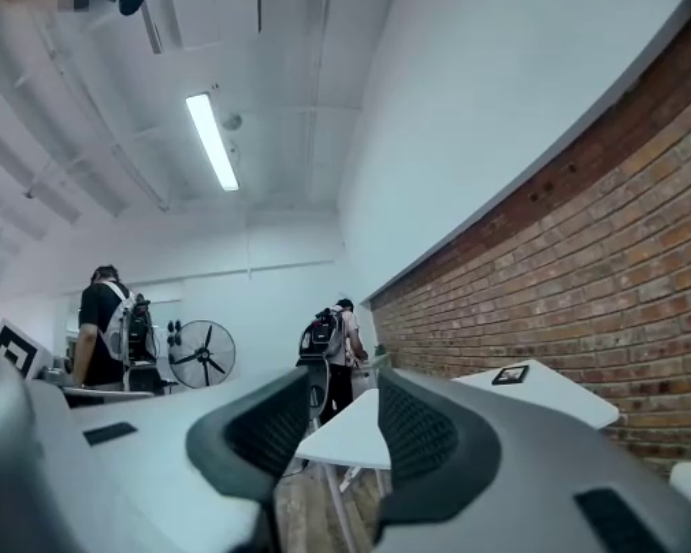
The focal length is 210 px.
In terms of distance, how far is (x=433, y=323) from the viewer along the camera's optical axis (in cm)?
142.5

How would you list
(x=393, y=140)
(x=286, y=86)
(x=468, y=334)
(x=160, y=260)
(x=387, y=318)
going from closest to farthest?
(x=468, y=334), (x=393, y=140), (x=286, y=86), (x=387, y=318), (x=160, y=260)

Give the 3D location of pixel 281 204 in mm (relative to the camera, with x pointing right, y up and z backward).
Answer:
(-1033, 1153, -3108)

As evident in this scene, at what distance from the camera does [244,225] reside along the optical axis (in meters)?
2.95

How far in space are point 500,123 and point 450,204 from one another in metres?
0.43

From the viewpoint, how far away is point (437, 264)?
4.289 ft

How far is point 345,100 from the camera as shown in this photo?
1631mm

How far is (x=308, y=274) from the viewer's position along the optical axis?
2.94m

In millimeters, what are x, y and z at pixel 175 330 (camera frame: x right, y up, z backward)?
(-2365, -779, -2351)

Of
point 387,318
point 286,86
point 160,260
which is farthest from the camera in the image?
point 160,260

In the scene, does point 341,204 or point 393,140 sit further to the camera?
point 341,204

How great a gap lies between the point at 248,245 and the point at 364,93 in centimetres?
246.8

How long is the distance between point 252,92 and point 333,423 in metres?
2.50

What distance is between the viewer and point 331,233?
10.539 feet

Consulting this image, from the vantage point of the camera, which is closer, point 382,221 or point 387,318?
point 382,221

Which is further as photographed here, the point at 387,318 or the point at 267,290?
the point at 267,290

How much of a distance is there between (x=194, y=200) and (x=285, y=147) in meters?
1.88

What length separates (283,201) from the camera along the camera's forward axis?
3.10 meters

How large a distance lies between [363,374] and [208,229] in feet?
9.85

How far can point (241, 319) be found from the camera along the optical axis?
100.75 inches

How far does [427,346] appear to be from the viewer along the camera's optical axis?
1.51 m

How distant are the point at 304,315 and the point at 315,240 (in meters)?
1.16

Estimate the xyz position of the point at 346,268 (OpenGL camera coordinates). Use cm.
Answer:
(2.0, 11.3, -308.1)
